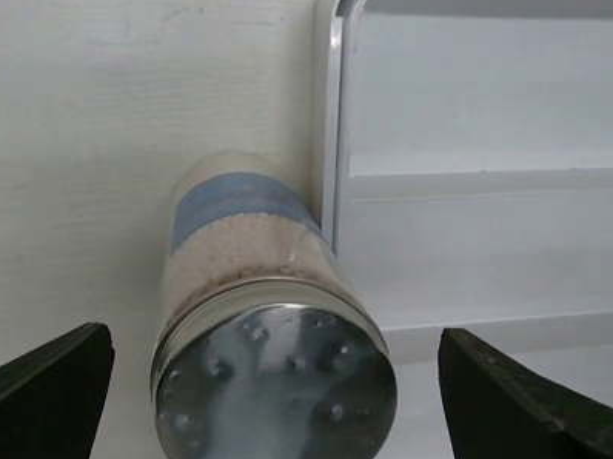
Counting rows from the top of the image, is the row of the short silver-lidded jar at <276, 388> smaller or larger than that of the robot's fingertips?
larger
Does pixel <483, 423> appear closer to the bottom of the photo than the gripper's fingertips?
yes
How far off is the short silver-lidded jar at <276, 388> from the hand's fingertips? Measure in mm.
about 16 millimeters
